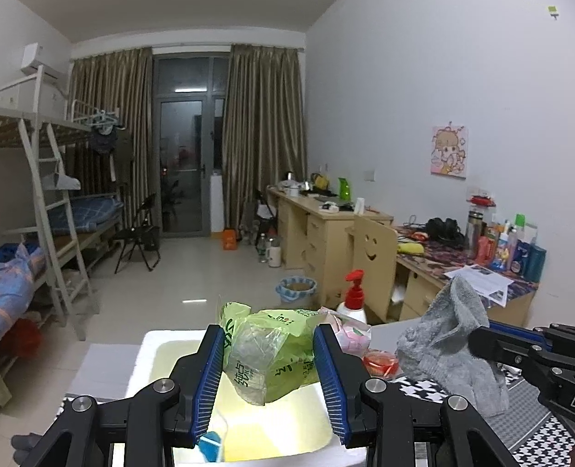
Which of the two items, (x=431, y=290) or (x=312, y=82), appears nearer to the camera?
(x=431, y=290)

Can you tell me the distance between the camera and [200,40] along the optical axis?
314.5 cm

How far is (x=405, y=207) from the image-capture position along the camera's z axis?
1899 mm

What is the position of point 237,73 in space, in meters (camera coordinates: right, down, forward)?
(-0.643, -2.211, 3.387)

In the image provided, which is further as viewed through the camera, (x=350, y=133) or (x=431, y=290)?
(x=350, y=133)

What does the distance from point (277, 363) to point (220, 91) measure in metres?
4.120

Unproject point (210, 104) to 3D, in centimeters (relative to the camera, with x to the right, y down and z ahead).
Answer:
(-103.6, -181.6, 356.1)

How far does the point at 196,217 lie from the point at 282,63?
8.404 ft

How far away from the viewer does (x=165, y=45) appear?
9.942ft

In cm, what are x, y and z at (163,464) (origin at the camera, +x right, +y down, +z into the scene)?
(-2.7, 5.2, 4.3)

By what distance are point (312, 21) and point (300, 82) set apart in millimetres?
974

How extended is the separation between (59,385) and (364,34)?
3.506 metres

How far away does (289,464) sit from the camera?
0.440ft

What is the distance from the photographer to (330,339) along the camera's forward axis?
10.3cm

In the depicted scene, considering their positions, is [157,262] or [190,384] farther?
[157,262]

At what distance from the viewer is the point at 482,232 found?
1135 mm

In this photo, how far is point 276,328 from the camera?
0.337ft

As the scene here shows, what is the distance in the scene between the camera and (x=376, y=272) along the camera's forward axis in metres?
1.253

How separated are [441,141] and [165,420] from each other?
184.1 cm

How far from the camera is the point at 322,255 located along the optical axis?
1.970m

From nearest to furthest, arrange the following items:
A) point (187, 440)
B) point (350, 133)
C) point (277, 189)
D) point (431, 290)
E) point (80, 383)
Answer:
1. point (187, 440)
2. point (80, 383)
3. point (431, 290)
4. point (350, 133)
5. point (277, 189)

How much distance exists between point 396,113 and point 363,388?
7.263 ft

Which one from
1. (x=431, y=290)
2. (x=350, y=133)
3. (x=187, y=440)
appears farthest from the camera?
(x=350, y=133)
